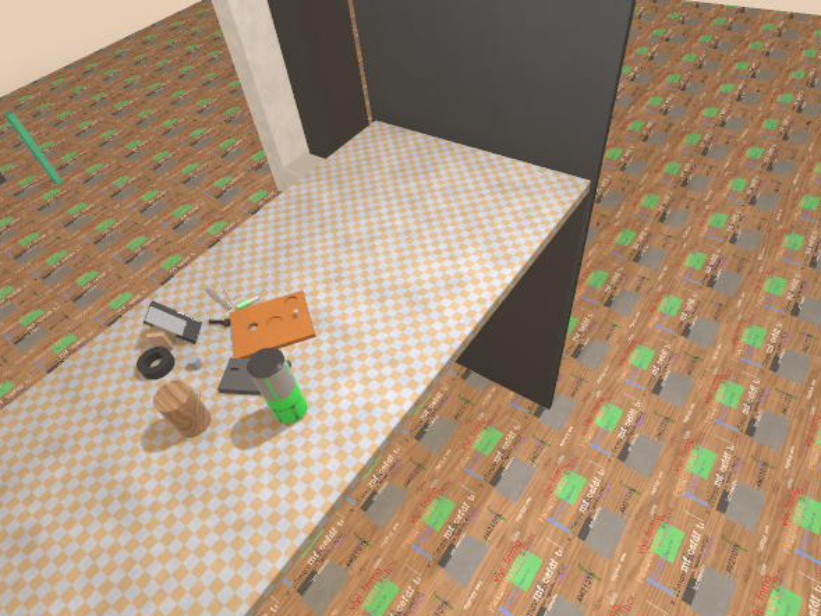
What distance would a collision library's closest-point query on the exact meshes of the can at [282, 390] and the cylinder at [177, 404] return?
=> 104 mm
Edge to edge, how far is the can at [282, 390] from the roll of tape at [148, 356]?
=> 220 mm
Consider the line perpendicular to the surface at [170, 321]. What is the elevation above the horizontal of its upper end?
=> 43 deg
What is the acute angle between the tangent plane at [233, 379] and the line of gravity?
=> 90 deg
